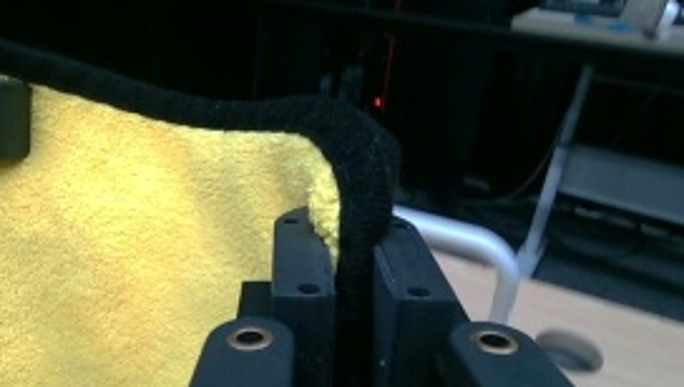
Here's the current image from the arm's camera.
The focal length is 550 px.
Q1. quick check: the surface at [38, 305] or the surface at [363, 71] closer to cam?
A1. surface at [38, 305]

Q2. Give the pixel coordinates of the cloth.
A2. [104, 275]

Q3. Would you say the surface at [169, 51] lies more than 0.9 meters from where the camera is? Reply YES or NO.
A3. YES.

